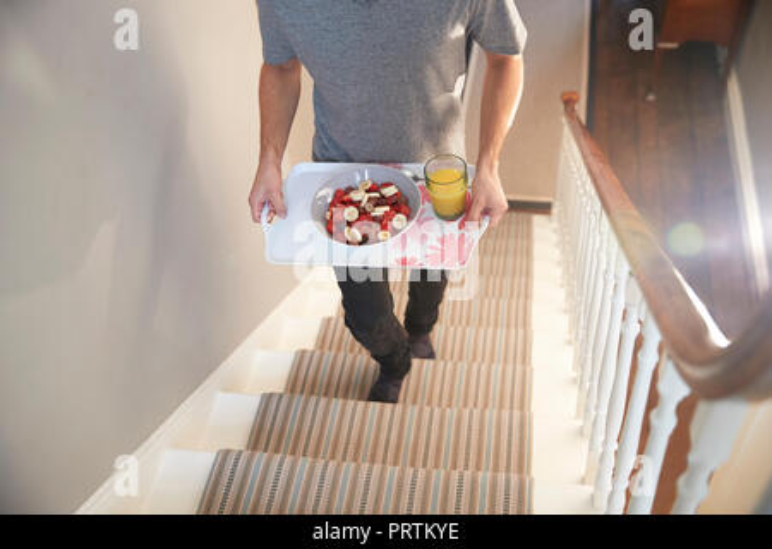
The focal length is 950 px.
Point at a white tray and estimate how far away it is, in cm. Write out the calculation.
Pixel: (386, 254)
Edges: (263, 217), (476, 246)
Apparent size = √((476 − 263)² + (246 − 217)²) = 215 px
Actual size ≈ 40.8 cm
Depth = focal length × actual size ÷ apparent size = 950 × 40.8 ÷ 215 = 180.3 cm
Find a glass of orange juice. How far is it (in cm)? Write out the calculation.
Pixel: (446, 186)
Edges: (443, 155), (452, 220)
Apparent size = √((452 − 443)² + (220 − 155)²) = 66 px
Actual size ≈ 12.5 cm
Depth = focal length × actual size ÷ apparent size = 950 × 12.5 ÷ 66 = 179.9 cm
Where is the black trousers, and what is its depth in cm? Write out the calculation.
Pixel: (381, 313)
Edges: (335, 268), (421, 335)
Apparent size = √((421 − 335)² + (335 − 268)²) = 109 px
Actual size ≈ 24.3 cm
Depth = focal length × actual size ÷ apparent size = 950 × 24.3 ÷ 109 = 211.8 cm
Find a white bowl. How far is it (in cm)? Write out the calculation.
Pixel: (354, 182)
Edges: (311, 201), (417, 186)
Apparent size = √((417 − 311)² + (201 − 186)²) = 107 px
Actual size ≈ 21.6 cm
Depth = focal length × actual size ÷ apparent size = 950 × 21.6 ÷ 107 = 191.8 cm
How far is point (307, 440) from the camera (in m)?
2.225
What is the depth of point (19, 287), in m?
1.700
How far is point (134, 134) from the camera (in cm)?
194.5
